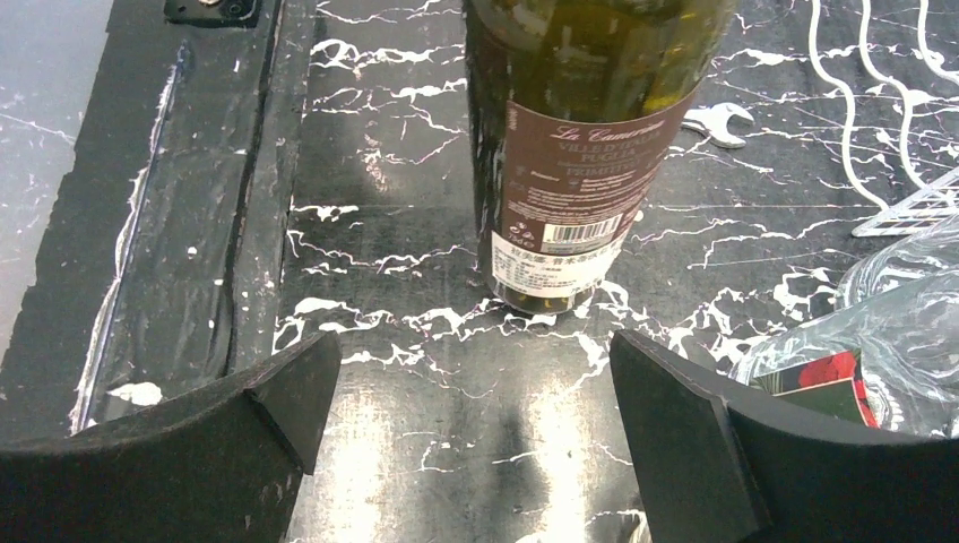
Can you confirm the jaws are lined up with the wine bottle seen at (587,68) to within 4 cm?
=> No
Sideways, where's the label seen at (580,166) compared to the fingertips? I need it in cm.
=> Right by 3.2 cm
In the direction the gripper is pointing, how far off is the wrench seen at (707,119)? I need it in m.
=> 0.223 m
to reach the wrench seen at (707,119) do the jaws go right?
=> Yes
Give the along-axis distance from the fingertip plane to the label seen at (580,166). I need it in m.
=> 0.036 m
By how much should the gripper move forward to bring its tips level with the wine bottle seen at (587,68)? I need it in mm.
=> 31 mm
